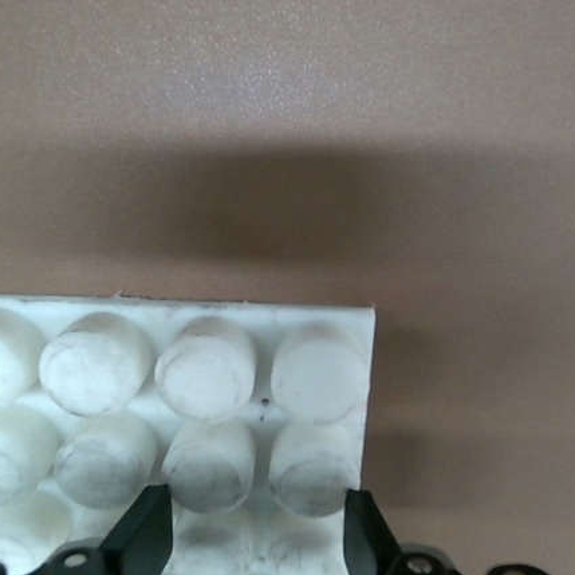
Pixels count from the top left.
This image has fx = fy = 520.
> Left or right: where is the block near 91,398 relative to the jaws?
Left
